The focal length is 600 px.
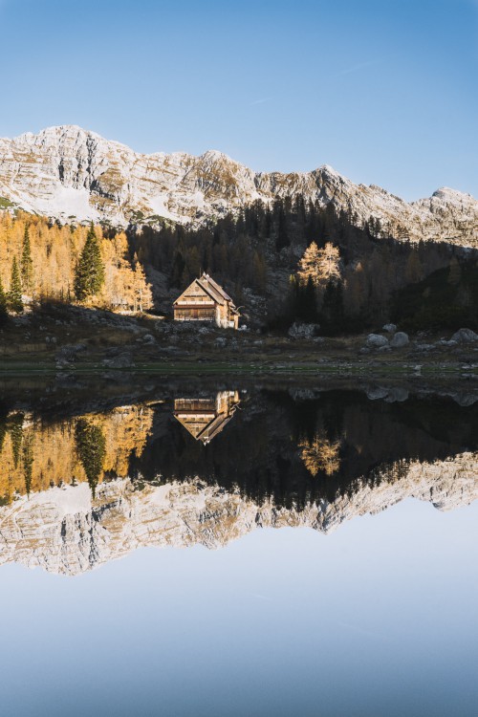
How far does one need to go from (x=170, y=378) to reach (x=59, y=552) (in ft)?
186

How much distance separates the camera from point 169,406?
42156mm

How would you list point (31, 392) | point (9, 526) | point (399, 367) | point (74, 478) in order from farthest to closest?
point (399, 367) → point (31, 392) → point (74, 478) → point (9, 526)

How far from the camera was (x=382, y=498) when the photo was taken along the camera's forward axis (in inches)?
707

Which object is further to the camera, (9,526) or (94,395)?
(94,395)

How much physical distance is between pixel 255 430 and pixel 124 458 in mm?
8996

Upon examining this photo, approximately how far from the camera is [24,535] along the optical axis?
14789mm

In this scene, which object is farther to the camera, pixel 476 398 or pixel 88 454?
pixel 476 398

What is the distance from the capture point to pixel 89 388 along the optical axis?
56531 mm

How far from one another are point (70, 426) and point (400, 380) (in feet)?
141

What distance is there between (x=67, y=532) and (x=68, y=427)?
55.5 ft

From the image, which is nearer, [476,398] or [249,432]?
[249,432]

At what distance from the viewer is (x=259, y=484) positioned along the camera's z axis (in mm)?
19641

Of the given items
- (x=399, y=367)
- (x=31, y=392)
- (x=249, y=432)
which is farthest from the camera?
(x=399, y=367)

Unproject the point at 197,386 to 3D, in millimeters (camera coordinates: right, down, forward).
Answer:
(-4145, 2811, 59594)

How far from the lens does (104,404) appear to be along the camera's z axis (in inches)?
1673

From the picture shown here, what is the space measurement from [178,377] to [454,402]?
119ft

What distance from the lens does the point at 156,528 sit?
612 inches

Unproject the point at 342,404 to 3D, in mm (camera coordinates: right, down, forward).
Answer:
(7292, 3260, 42031)

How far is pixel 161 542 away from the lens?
14.5m

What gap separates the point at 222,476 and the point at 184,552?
7.06 metres

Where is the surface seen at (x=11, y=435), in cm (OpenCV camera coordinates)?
(-1082, 367, 2850)

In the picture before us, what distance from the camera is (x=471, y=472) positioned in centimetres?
2078
